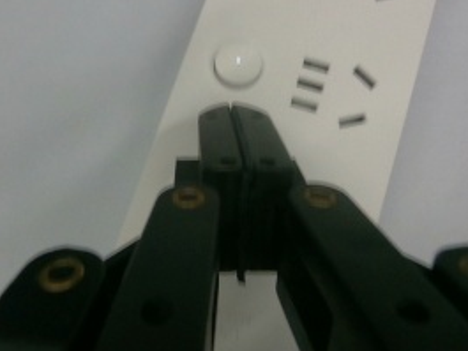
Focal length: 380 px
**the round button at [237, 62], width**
Roughly 0.015 m.

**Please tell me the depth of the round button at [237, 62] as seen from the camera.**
Roughly 0.121 m.

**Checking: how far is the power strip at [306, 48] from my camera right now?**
Roughly 0.121 m.

